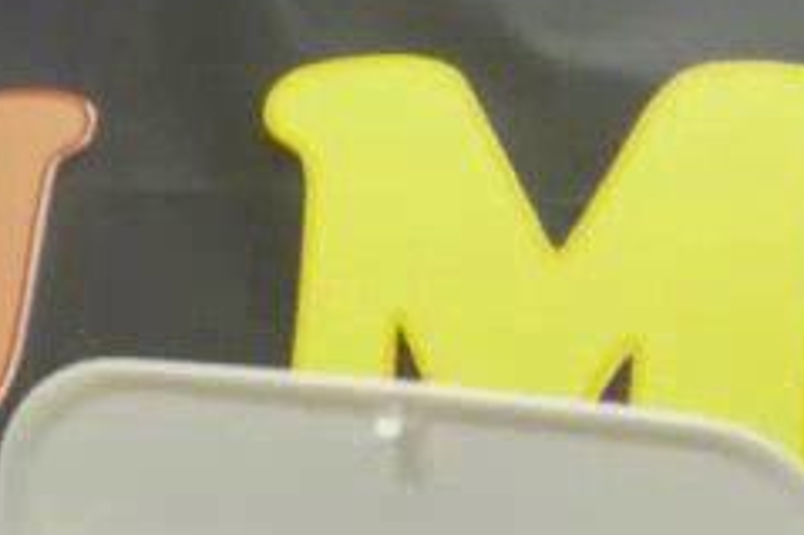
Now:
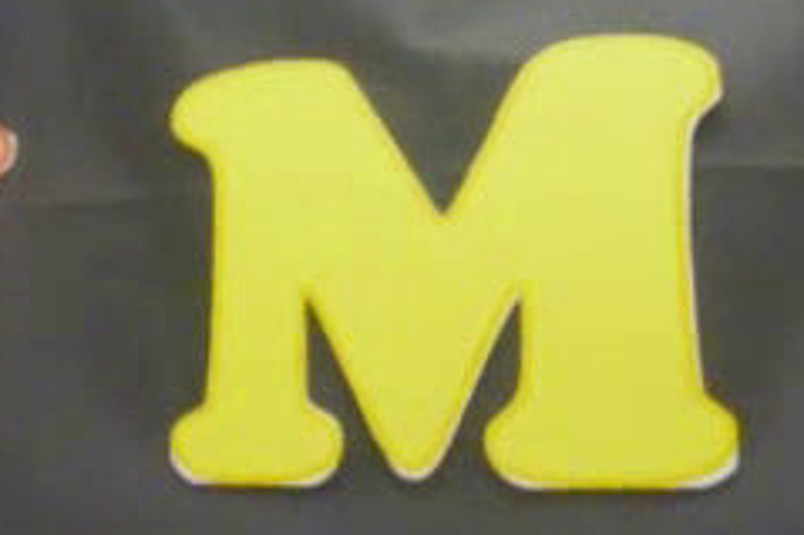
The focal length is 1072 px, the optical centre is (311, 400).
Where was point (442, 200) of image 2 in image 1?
[557, 232]
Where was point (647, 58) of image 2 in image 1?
[801, 92]
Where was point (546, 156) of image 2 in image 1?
[677, 194]
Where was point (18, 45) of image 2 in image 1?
[104, 6]
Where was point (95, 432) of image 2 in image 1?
hidden
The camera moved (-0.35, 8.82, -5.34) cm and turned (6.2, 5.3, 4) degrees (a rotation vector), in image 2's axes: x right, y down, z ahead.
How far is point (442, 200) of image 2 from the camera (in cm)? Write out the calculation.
In image 1: (557, 232)
Lens distortion: too large to triangulate
Depth ~ 64.1 cm
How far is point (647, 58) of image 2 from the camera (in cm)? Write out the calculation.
In image 1: (801, 92)
Lens distortion: too large to triangulate
Depth ~ 60.1 cm
